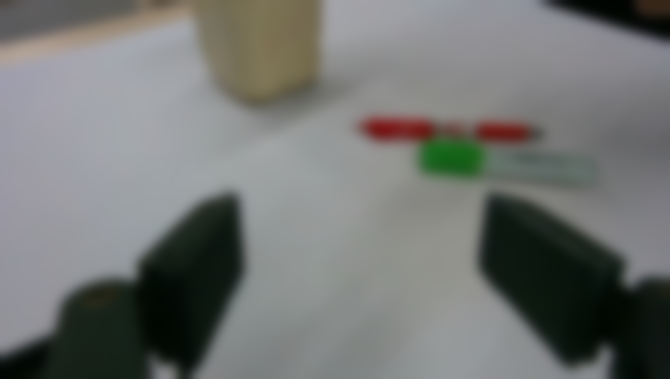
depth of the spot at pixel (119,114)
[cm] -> 27.1 cm
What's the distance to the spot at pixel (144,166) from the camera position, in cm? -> 23.4 cm
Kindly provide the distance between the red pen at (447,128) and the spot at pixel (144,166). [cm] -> 22.2 cm
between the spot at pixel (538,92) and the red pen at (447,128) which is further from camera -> The spot at pixel (538,92)
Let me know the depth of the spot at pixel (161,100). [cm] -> 28.5 cm
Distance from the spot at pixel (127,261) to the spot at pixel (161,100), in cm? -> 15.4 cm
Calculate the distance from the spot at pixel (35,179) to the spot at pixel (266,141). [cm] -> 15.1 cm
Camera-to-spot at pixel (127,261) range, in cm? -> 18.6 cm
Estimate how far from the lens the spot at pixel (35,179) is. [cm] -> 22.1 cm
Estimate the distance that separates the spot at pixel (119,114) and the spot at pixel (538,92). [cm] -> 36.8 cm
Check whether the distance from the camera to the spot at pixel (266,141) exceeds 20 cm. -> Yes
